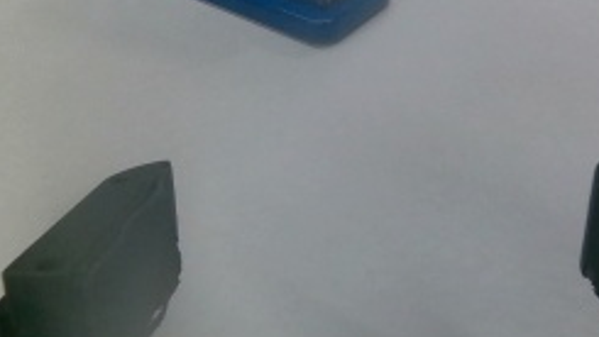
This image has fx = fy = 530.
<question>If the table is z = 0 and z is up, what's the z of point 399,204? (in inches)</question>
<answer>Its height is 0.0 inches.</answer>
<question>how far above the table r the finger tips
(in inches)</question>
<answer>The drop is 1.7 inches.</answer>
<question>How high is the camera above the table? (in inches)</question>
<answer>It's 5.1 inches up.</answer>
